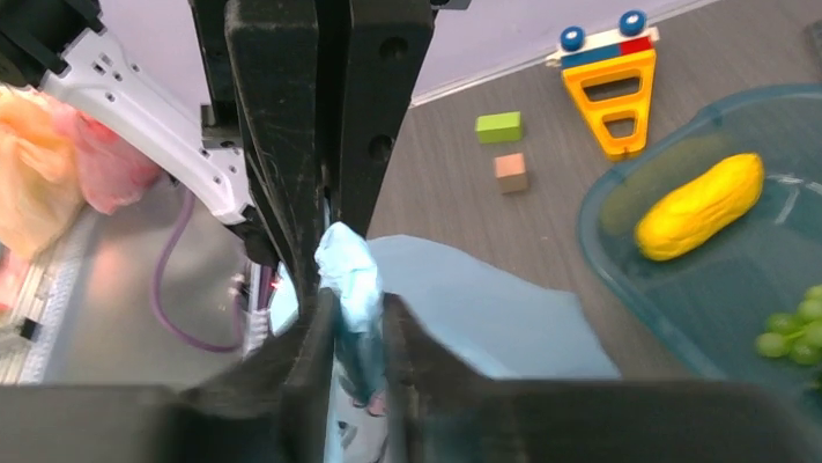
A gripper closing on the yellow fruit seen at (717, 197) needs an opening of about 4.8 centimetres.
At its longest, the yellow fruit seen at (717, 197) measures roughly 11.9 centimetres.
